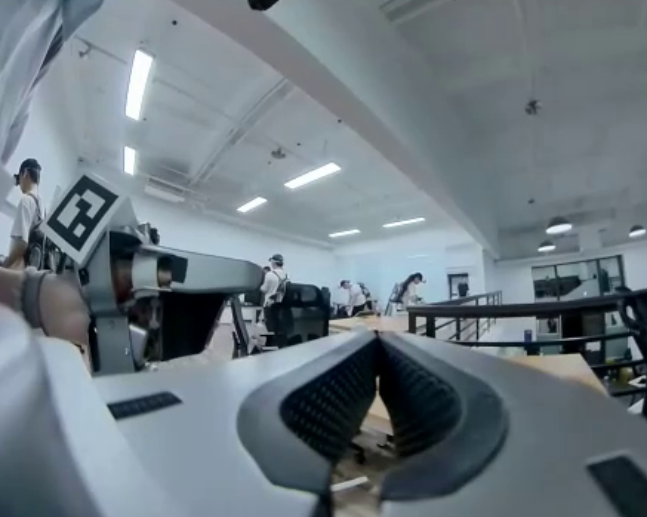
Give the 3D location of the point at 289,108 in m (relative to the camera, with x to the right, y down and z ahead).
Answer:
(-0.615, -2.187, 2.919)

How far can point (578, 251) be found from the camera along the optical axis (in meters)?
3.550

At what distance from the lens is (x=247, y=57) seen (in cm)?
193.7

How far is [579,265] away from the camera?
3513 millimetres

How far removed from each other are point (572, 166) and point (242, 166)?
729.4cm

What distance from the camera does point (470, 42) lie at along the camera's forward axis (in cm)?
127.9

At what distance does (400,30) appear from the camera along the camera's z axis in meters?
1.415

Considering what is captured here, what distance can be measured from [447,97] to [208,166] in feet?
15.168

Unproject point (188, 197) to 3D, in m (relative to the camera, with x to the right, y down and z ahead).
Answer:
(-3.255, -1.308, 5.022)

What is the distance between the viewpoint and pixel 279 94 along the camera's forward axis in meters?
2.430

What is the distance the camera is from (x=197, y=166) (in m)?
4.611

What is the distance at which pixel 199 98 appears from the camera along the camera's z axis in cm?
262.4

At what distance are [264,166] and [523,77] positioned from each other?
16.366 feet

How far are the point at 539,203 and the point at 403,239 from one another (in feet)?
13.307

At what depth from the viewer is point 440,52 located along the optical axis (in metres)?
1.527

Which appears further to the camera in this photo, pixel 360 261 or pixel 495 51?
pixel 360 261

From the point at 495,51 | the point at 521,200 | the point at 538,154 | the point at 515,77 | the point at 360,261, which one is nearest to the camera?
the point at 495,51

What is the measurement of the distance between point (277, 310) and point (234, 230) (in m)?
5.184

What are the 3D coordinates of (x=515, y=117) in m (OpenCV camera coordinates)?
(2.747, -2.027, 2.013)

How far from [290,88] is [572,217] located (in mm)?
7630

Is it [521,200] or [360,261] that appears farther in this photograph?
[360,261]

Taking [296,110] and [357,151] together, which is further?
[357,151]

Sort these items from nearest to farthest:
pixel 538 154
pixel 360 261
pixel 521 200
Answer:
pixel 538 154
pixel 521 200
pixel 360 261
